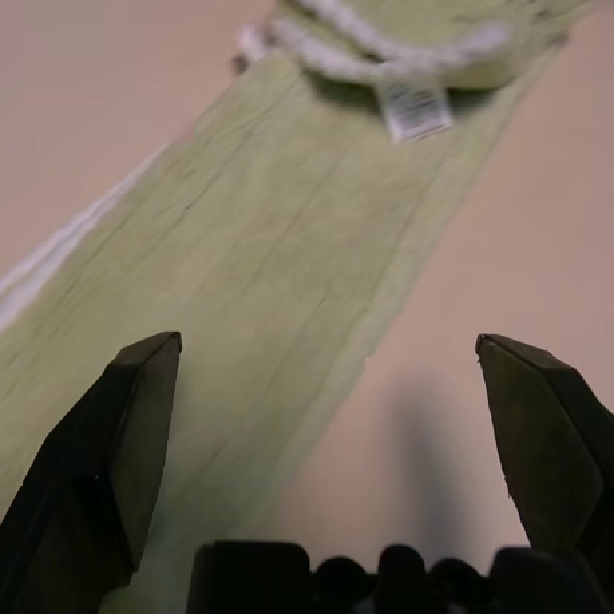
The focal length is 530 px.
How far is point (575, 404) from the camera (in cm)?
8.6
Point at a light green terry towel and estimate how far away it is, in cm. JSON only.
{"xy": [274, 238], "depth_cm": 18.3}
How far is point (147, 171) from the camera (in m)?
0.21
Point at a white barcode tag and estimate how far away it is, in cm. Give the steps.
Location: (415, 111)
Opposite edges: (384, 116), (447, 100)
Span in pixels = √((447 - 384)² + (116 - 100)²) = 65 px
Actual span ≈ 2.7 cm
Distance = focal length · actual span / span in pixels = 530 · 2.7 / 65 = 22.0 cm
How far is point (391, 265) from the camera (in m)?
0.18
